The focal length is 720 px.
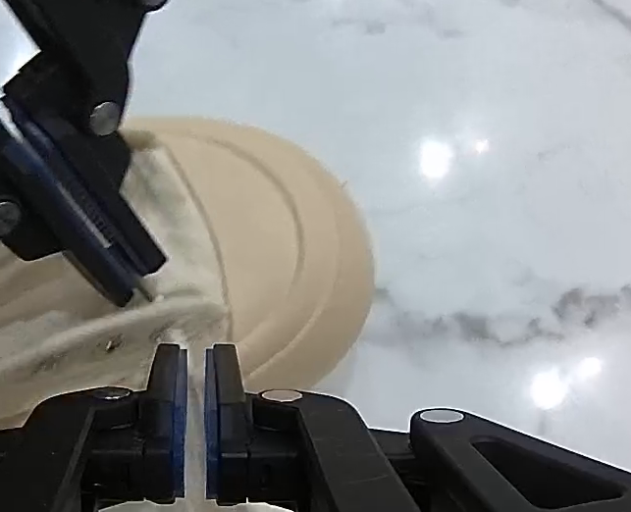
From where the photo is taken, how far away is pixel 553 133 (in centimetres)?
33.3

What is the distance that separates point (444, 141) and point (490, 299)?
7.3cm

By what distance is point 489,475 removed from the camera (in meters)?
0.082

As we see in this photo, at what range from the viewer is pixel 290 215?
0.211 meters

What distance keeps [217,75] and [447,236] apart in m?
0.117

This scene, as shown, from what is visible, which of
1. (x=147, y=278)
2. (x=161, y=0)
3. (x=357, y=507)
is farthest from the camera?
(x=147, y=278)

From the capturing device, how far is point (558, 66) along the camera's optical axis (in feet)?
1.162

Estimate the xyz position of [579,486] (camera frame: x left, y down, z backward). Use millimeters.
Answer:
(-31, 27, -79)

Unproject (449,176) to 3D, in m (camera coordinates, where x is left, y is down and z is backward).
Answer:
(-0.057, -0.033, -0.308)

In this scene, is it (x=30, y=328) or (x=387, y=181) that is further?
(x=387, y=181)

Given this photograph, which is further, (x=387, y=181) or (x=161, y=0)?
(x=387, y=181)

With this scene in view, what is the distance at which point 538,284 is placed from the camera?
0.296 metres

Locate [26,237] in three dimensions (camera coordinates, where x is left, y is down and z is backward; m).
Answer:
(0.058, -0.003, -0.140)

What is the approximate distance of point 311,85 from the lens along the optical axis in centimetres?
31.0

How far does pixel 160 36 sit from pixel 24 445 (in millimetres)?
251

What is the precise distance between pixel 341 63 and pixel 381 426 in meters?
0.158

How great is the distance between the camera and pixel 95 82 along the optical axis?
0.133 m

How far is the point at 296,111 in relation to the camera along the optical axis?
30.2 centimetres

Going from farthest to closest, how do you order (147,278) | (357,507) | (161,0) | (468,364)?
(468,364) > (147,278) > (161,0) > (357,507)

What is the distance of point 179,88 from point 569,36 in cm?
21.3

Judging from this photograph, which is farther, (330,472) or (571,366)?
(571,366)

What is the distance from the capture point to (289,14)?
324mm

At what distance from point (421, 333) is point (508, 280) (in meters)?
0.047
